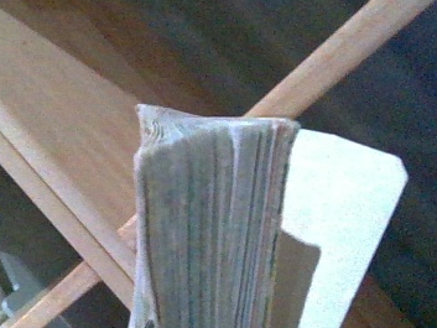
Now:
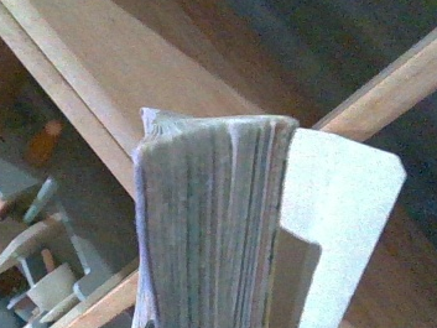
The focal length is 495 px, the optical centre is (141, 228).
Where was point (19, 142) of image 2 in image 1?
out of view
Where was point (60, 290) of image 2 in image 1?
out of view
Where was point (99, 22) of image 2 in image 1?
[10, 46]
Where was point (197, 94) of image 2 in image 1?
[110, 113]
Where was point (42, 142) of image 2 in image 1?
out of view
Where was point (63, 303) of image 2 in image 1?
out of view
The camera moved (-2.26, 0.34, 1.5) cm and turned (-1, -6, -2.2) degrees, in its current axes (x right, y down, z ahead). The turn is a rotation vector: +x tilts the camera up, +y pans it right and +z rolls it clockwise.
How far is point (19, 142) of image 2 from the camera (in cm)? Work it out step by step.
In image 1: out of view, so can't triangulate
Estimated depth ≈ 55.7 cm
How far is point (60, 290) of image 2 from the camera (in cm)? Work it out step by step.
In image 1: out of view, so can't triangulate
Estimated depth ≈ 54.4 cm
